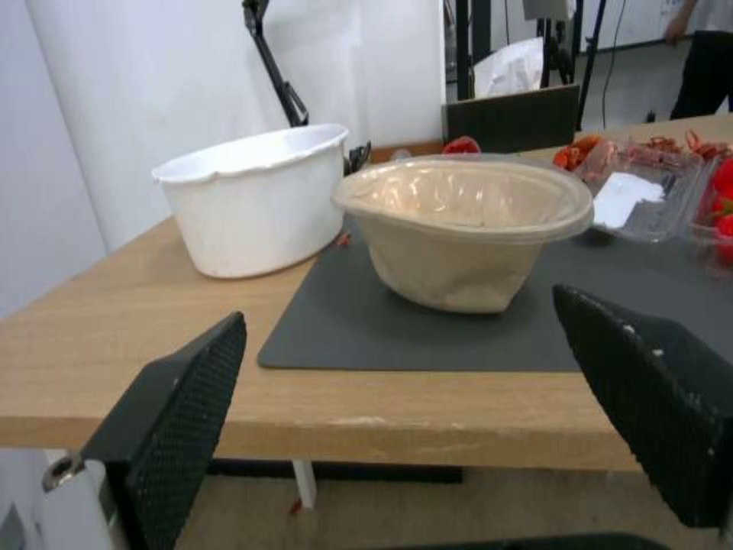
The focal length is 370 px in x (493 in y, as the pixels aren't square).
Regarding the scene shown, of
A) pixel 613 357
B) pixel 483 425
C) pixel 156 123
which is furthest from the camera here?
pixel 156 123

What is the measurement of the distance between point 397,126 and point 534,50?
10.68 inches

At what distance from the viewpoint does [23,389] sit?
0.974 feet

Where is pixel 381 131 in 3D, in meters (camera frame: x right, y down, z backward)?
(0.033, -0.234, -0.772)

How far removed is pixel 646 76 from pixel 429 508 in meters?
2.448

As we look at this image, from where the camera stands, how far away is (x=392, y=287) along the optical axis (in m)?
0.310

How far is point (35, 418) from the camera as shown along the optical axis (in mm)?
269

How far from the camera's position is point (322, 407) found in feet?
0.764

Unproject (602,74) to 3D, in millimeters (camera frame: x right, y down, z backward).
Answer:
(1489, -982, -2322)

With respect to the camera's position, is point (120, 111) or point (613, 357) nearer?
point (613, 357)

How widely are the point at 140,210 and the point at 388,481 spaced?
906 mm

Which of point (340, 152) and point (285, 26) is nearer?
point (340, 152)

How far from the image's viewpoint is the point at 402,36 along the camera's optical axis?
713 mm

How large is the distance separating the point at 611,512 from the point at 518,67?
885 millimetres

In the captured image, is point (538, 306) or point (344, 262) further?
point (344, 262)

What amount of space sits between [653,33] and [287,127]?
7.734ft

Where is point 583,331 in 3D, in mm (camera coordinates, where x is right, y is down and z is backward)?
(60, 10, -102)

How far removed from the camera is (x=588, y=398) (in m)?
0.208

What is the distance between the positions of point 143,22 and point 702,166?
1000 millimetres

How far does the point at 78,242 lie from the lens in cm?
89.5

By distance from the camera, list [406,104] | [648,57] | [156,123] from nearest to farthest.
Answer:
1. [406,104]
2. [156,123]
3. [648,57]

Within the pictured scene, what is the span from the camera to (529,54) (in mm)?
675

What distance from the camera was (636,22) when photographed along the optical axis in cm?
209.6
